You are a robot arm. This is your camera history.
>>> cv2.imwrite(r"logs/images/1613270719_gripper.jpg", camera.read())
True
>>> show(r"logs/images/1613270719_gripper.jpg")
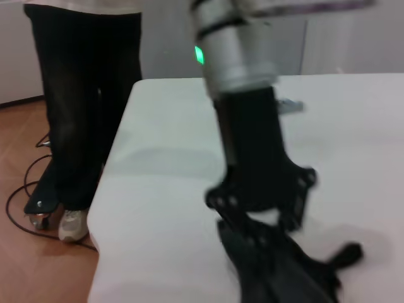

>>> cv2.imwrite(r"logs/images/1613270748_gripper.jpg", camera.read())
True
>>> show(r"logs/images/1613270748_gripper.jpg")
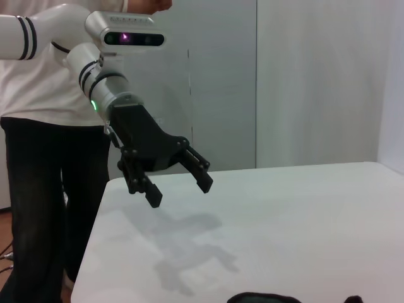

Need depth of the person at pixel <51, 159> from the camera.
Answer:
approximately 1.230 m
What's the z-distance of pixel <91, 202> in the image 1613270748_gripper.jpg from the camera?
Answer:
approximately 1.392 m
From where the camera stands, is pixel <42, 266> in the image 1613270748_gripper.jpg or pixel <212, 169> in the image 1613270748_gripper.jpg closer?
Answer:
pixel <42, 266> in the image 1613270748_gripper.jpg
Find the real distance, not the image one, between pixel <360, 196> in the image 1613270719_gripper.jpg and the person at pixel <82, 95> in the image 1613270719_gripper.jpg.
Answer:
approximately 1.004 m
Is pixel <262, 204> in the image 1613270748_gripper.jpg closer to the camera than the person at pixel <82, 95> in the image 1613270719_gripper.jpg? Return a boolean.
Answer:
true
